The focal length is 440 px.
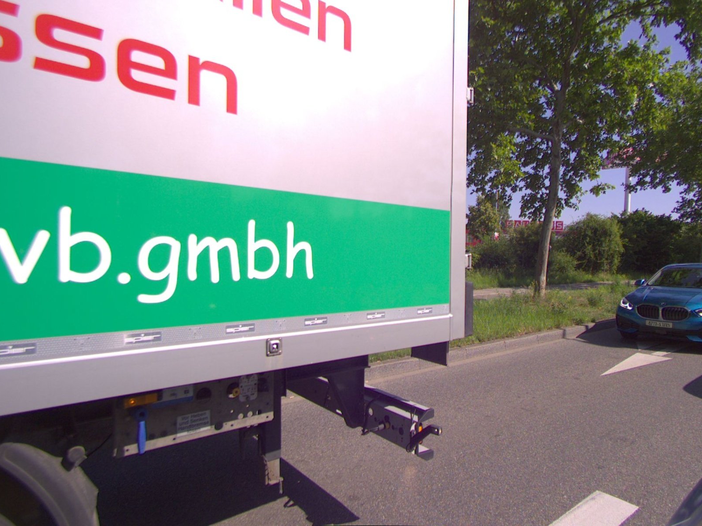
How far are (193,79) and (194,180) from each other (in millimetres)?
300

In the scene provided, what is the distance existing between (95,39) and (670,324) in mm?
8596

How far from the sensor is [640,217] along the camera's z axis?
33.8 m

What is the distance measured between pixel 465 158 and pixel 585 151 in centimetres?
1120

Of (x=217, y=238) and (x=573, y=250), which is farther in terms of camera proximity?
(x=573, y=250)

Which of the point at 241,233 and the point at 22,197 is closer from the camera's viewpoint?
the point at 22,197

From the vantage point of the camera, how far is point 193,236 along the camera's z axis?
141cm

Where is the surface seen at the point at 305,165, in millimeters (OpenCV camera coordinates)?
(-163, -336, 1564)

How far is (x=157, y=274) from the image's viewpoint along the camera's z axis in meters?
1.37

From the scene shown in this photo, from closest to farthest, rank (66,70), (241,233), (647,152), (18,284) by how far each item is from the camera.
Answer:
1. (18,284)
2. (66,70)
3. (241,233)
4. (647,152)

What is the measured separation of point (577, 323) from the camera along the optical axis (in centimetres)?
880

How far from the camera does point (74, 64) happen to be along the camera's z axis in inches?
46.2

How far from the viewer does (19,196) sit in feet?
3.91

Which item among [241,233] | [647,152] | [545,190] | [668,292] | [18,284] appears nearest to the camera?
[18,284]

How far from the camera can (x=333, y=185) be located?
1.64 metres

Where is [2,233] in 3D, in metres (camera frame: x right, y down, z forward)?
(-0.90, -0.07, 1.17)

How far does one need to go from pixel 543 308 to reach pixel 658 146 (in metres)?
16.0

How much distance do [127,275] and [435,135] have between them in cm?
145

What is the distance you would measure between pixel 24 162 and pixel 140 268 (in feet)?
1.26

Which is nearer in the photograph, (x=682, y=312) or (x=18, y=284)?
(x=18, y=284)

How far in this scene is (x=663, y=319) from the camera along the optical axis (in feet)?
23.5

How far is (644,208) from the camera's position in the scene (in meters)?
34.9

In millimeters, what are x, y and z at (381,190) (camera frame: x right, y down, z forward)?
(130, -295, 1818)
